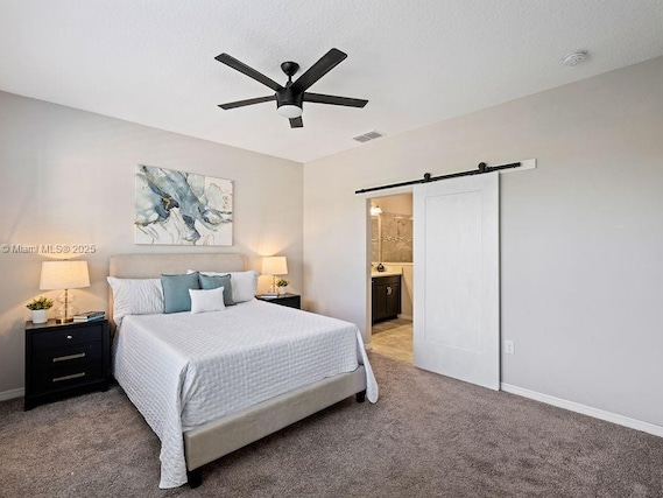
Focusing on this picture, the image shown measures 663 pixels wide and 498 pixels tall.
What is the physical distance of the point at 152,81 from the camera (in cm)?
272

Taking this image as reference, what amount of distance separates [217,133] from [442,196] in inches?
103

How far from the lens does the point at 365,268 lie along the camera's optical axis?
4.47m

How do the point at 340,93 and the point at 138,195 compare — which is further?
the point at 138,195

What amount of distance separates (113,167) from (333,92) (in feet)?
7.81

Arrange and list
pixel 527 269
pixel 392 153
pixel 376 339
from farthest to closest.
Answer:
pixel 376 339
pixel 392 153
pixel 527 269

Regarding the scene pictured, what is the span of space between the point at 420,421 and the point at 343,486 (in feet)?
3.12

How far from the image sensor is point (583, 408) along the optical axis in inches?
111

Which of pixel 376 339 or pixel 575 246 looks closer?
pixel 575 246

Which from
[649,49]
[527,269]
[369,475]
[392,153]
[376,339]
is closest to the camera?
[369,475]

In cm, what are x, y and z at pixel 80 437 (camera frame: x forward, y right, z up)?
(228, -172, -130)

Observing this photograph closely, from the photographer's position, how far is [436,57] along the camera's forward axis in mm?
2485

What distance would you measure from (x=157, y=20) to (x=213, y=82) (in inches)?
28.9

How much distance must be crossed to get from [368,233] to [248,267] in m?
1.67

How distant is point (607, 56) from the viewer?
99.0 inches

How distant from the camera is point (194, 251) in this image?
13.4ft

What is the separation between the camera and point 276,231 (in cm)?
493

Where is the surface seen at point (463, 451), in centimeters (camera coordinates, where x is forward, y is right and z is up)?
(226, 85, -131)

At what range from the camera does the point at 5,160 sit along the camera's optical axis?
9.35ft

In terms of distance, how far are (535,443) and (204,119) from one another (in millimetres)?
3954

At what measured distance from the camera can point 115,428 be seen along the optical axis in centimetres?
241

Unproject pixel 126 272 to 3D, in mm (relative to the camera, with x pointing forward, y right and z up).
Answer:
(3409, -2102, -237)

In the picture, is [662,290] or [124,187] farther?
[124,187]
